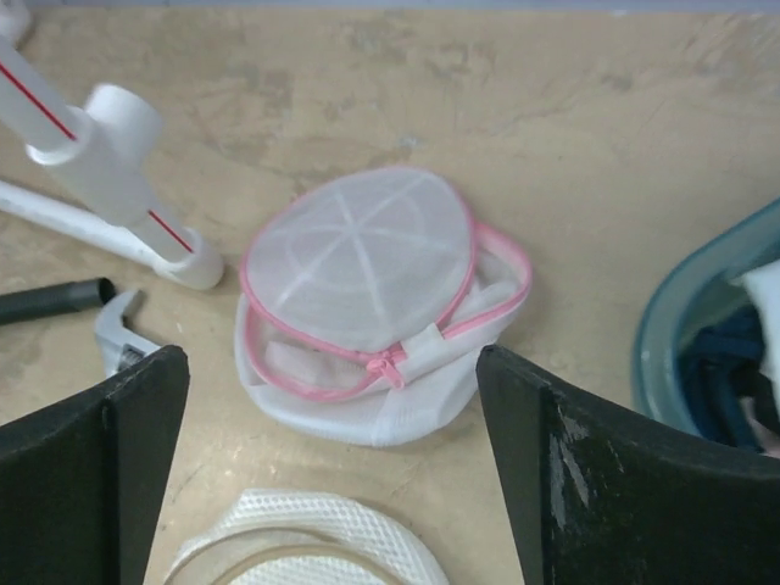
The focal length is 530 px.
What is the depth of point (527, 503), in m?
0.113
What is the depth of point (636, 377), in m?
0.242
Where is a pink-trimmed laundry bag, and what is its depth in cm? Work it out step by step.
Pixel: (386, 283)
Edges: (302, 430), (439, 176)
Size in the image = sqrt((439 - 302)^2 + (430 - 176)^2) = 289 px
Physical size ≈ 19.0 cm
Distance from the camera = focal length * physical size / size in the image = 530 * 19.0 / 289 = 34.8 cm
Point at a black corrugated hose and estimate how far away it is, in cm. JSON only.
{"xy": [71, 297], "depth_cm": 40.5}
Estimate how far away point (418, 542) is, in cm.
29.5
